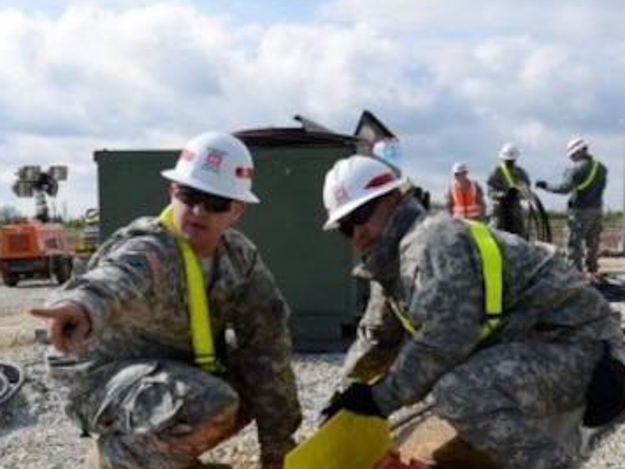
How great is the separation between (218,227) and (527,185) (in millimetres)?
8612

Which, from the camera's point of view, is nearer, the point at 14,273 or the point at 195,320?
the point at 195,320

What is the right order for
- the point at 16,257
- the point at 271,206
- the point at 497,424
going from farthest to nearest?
the point at 16,257 → the point at 271,206 → the point at 497,424

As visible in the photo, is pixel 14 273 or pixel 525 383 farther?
pixel 14 273

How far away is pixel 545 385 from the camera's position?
3197mm

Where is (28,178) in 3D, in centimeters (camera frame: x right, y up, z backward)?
(-509, 100, -1684)

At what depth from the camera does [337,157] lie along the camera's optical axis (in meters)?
6.87

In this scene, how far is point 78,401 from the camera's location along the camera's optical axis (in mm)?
3680

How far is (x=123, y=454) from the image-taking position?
137 inches

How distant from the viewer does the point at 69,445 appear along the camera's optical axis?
456 centimetres

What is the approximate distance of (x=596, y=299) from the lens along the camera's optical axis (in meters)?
3.35

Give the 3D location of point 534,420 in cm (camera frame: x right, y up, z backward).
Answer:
(77, -65, -322)

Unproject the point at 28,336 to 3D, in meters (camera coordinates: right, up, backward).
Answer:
(-2.70, -0.97, -8.82)

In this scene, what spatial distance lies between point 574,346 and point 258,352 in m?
1.28

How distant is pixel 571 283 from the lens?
10.9ft

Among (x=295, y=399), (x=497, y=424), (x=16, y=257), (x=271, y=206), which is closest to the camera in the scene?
(x=497, y=424)

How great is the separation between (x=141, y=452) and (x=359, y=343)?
982 millimetres

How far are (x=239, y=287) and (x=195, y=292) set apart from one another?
10.0 inches

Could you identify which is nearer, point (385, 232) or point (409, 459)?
point (385, 232)

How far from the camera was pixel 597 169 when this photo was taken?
11.7m

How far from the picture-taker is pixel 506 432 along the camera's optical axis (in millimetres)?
3090

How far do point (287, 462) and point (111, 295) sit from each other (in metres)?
0.87

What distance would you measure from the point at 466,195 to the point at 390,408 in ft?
33.1
